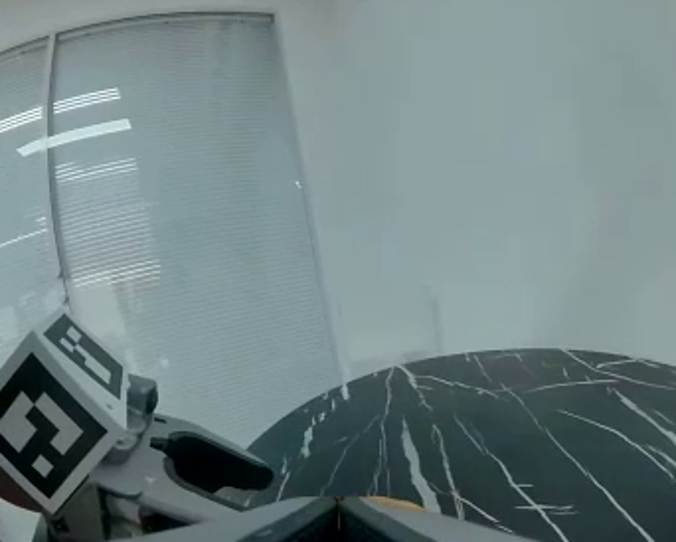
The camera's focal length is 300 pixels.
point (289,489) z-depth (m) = 0.281
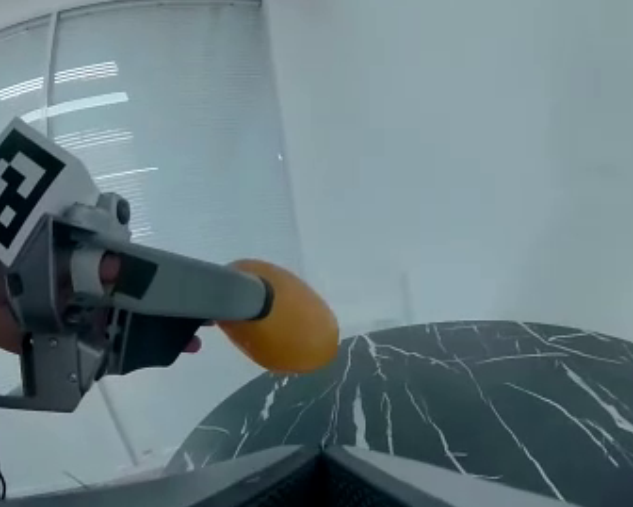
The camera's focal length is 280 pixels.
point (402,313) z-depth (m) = 1.073
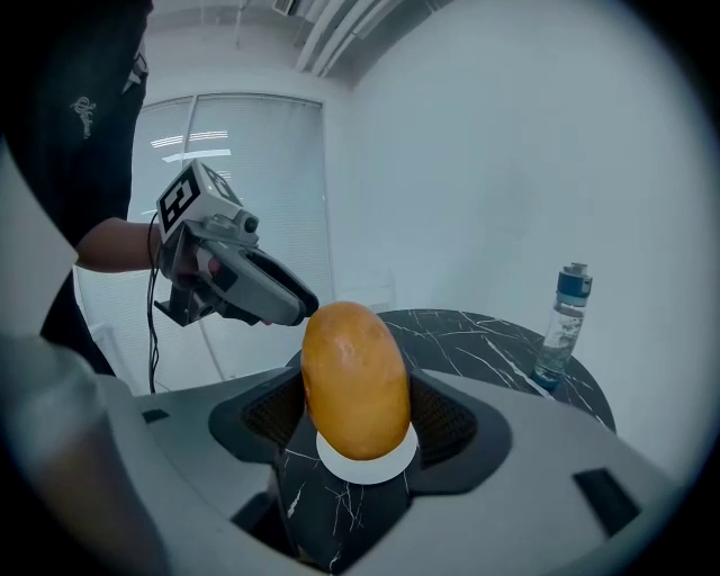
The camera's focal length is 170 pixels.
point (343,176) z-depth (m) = 1.266
